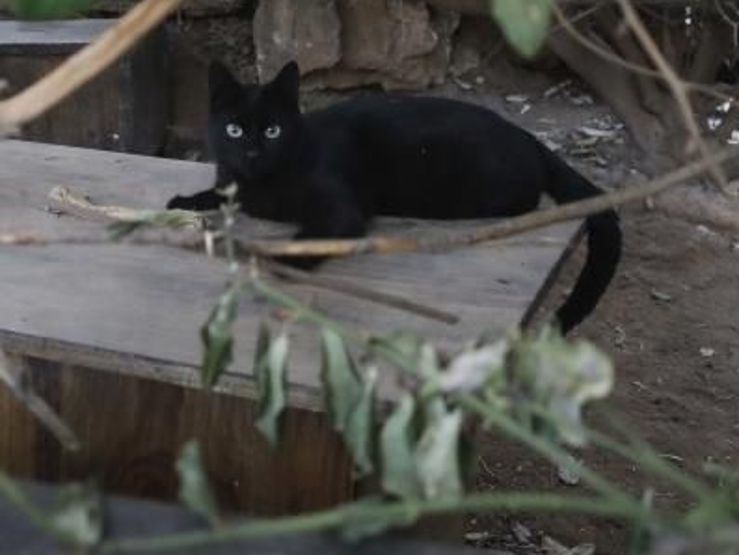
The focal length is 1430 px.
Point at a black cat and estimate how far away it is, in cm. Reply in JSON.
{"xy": [391, 166], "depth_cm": 155.8}
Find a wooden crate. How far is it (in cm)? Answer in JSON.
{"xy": [15, 60], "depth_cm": 238.4}
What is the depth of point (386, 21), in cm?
290.5
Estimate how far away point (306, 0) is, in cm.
287.3
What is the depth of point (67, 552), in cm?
67.3
